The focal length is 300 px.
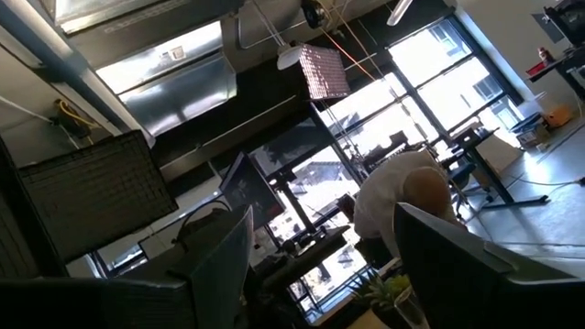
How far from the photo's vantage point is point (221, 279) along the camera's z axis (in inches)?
2.91

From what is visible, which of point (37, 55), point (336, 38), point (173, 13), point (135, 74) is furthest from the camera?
point (336, 38)

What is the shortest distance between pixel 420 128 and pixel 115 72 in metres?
3.642

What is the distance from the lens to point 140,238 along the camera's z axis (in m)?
3.697

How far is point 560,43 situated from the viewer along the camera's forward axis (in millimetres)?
3094

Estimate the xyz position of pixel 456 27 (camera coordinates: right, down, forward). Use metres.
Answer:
(2.547, -2.141, 4.532)

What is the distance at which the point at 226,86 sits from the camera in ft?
10.438

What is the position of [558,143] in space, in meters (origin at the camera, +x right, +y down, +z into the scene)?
(3.476, -0.276, 3.768)

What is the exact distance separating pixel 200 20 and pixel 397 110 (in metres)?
2.887

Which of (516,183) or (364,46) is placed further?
(364,46)

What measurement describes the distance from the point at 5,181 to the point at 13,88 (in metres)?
2.178

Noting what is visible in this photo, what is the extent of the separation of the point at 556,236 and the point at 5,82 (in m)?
4.159

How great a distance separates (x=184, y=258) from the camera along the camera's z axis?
6.5 centimetres

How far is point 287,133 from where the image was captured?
12.517ft

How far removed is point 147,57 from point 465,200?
12.976 feet

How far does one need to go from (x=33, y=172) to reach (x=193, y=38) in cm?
139.8

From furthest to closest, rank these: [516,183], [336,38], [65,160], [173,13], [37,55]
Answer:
[336,38], [516,183], [173,13], [65,160], [37,55]

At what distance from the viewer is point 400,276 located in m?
0.593

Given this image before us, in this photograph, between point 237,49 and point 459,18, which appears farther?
point 459,18

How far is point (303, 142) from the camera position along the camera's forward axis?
3.807 m

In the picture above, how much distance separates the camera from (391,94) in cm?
417.9

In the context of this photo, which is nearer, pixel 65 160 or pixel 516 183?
pixel 65 160

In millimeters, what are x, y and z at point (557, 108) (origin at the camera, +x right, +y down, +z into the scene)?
(3645, -772, 3980)
